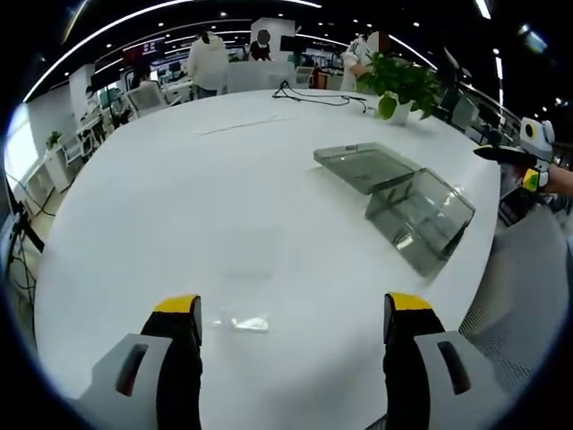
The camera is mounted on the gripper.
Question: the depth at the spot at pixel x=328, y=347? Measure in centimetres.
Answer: It's roughly 12.1 cm from the lens.

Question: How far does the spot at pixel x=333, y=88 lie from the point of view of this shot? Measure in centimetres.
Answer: Its depth is about 354.1 cm.

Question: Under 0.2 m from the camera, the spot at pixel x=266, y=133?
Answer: No

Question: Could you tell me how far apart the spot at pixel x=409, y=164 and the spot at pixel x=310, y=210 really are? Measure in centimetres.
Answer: About 21.3 cm.

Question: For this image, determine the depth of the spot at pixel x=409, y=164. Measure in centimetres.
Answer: Roughly 28.1 cm from the viewpoint.

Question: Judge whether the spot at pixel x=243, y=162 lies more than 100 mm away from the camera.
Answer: Yes

